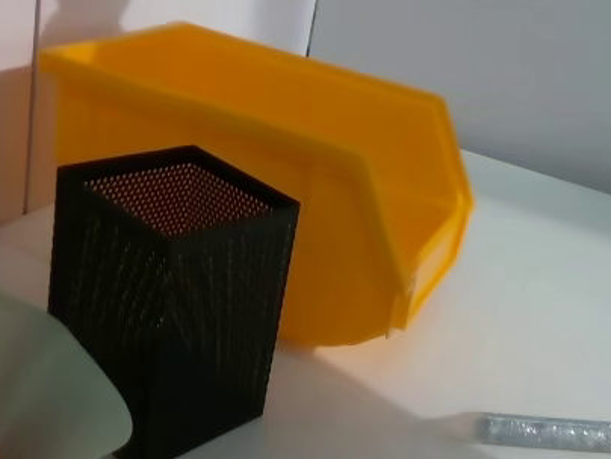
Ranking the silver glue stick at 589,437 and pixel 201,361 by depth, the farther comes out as the silver glue stick at 589,437.
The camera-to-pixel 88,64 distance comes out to 466 millimeters.
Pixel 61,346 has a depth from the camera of 361 millimeters.
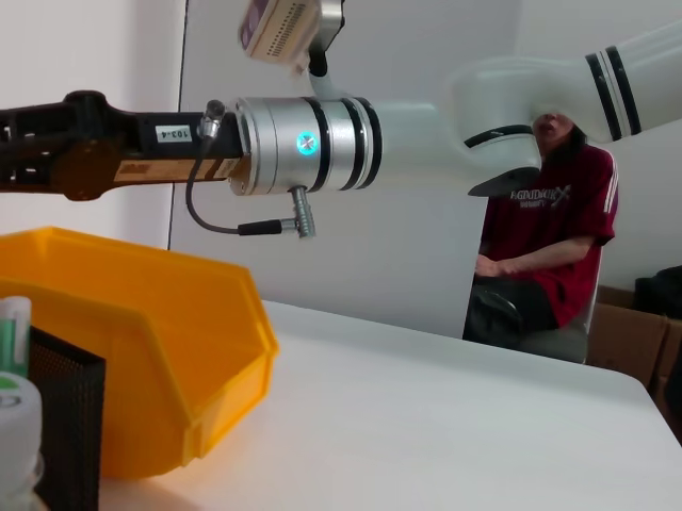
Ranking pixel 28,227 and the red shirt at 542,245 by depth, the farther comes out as the red shirt at 542,245.
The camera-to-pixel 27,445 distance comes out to 140 millimeters.
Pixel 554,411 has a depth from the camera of 621 millimeters.
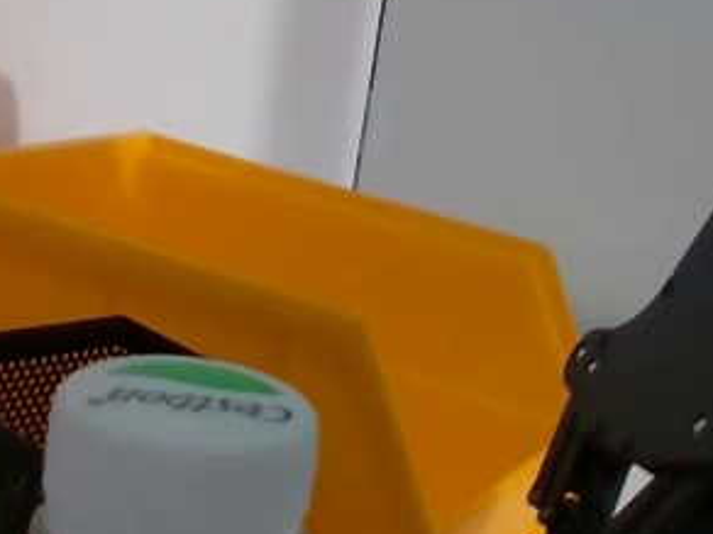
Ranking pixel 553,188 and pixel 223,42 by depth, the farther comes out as pixel 553,188.
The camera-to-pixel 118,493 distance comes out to 169 millimeters.
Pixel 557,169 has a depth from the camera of 858 millimeters.
